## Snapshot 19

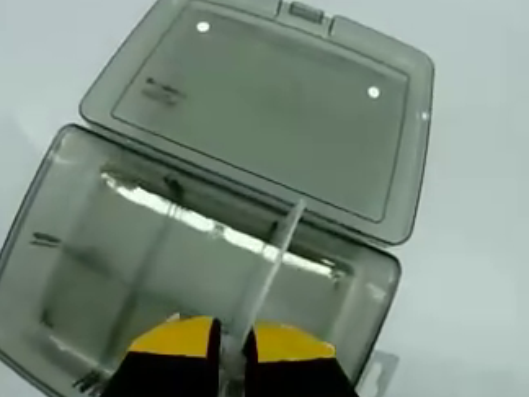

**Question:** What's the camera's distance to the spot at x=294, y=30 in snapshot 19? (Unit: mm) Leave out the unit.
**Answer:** 174

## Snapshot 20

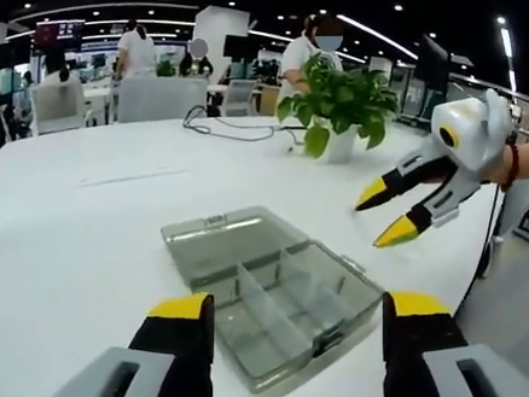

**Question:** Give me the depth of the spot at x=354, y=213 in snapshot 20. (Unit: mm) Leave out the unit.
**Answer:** 466

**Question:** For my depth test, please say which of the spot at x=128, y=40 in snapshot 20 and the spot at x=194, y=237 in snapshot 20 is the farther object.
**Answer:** spot at x=128, y=40 in snapshot 20

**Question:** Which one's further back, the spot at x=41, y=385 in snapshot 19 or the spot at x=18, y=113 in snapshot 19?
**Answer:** spot at x=18, y=113 in snapshot 19

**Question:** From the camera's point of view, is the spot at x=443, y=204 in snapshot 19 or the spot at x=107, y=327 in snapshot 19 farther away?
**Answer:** spot at x=443, y=204 in snapshot 19

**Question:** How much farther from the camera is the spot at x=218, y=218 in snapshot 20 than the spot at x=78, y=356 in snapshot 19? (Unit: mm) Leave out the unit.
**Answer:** 204

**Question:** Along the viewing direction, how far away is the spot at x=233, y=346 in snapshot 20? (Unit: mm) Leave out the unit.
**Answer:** 209

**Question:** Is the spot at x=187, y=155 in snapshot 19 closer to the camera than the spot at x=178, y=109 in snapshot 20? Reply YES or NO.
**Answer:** YES.

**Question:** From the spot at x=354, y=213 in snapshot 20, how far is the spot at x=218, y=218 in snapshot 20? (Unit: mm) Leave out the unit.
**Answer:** 260

